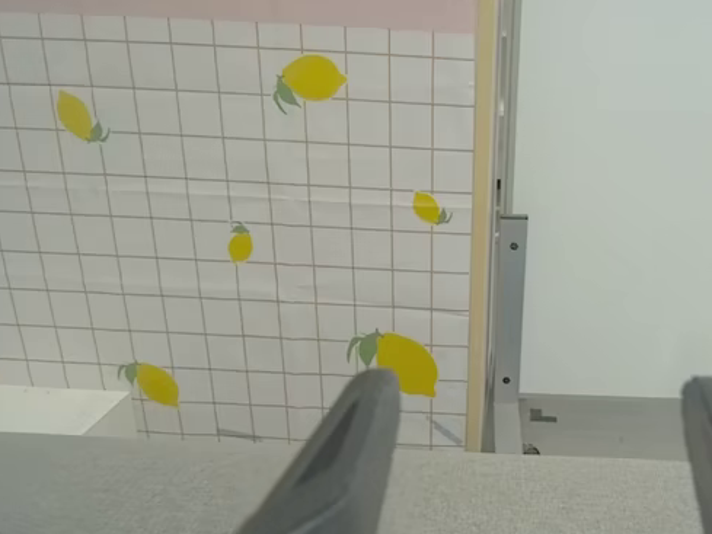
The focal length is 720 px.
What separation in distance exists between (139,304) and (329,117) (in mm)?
349

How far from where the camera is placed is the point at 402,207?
88.7cm

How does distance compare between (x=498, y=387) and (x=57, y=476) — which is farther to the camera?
(x=498, y=387)

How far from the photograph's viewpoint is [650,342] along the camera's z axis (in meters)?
1.02

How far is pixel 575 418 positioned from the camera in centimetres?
108.7

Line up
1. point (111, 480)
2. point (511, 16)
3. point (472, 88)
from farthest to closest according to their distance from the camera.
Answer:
point (511, 16), point (472, 88), point (111, 480)

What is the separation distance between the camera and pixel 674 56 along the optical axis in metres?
0.91

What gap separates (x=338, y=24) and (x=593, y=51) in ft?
1.09

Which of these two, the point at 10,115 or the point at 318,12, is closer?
the point at 318,12

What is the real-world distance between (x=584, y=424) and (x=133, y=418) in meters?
0.65

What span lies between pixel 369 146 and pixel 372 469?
797 millimetres

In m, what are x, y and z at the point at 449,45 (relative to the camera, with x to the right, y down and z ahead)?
(0.107, -0.247, 0.825)

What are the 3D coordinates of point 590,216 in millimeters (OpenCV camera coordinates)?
(330, -75, 989)

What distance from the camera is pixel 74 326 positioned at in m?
1.02

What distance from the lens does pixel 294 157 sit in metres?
0.90

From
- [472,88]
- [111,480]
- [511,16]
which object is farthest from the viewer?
[511,16]

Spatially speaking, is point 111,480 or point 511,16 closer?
point 111,480

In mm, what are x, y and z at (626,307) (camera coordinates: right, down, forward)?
(398, 57, 1015)

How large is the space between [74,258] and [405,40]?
493 millimetres

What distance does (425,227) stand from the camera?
886mm

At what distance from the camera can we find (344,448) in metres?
0.10

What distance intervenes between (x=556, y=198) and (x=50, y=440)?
2.344ft

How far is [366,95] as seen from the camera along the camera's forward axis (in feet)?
2.82
